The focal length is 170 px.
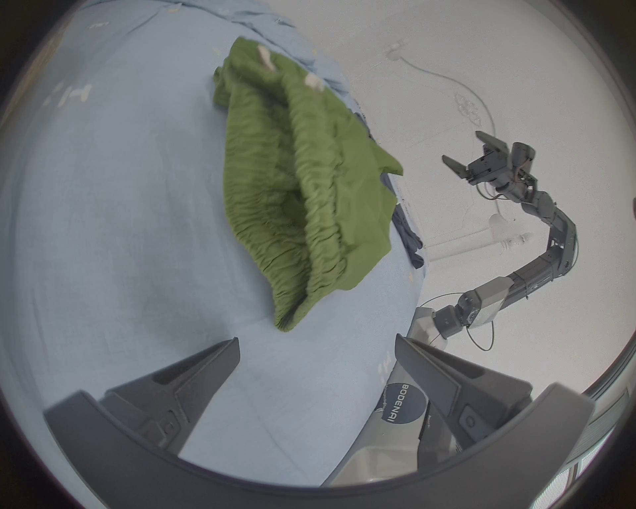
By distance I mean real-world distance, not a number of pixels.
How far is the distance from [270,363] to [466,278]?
32.85 inches

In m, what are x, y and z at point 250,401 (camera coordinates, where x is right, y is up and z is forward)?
(-0.044, -0.096, 0.086)

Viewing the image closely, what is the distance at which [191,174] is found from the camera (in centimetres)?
10.0

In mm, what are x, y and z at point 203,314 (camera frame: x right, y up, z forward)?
(-67, -35, 87)

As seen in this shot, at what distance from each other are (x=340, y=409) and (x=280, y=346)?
0.102 m

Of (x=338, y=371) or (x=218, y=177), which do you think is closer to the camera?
(x=218, y=177)

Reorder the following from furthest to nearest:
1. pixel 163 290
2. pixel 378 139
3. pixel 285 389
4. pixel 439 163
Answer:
pixel 378 139 > pixel 439 163 > pixel 285 389 > pixel 163 290

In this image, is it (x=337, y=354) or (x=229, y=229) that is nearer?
(x=229, y=229)

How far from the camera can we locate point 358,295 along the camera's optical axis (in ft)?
0.723

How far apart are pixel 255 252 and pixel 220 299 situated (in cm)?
3.8

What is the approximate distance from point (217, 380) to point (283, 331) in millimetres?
60

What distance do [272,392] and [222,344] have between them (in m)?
0.059

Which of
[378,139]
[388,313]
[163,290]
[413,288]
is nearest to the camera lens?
[163,290]

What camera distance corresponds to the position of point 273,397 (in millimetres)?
98

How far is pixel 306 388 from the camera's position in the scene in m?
0.120

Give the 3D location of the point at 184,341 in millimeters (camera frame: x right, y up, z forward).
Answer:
(-74, -48, 74)

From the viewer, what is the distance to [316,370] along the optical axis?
13.3 cm

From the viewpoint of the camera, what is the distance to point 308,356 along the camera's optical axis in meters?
0.132

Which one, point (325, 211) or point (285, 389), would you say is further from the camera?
point (285, 389)

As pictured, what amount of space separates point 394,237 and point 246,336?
44.5 cm

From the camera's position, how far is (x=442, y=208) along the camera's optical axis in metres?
0.727

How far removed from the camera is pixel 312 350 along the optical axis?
0.453 ft

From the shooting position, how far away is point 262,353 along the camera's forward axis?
10.5cm
